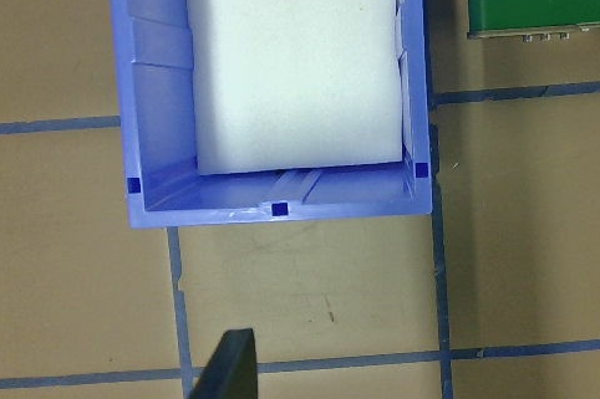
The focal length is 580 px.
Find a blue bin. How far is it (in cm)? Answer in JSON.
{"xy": [168, 194], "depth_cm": 42.3}
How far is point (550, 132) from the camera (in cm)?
51.9
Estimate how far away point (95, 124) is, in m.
0.521
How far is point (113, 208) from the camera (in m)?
0.528
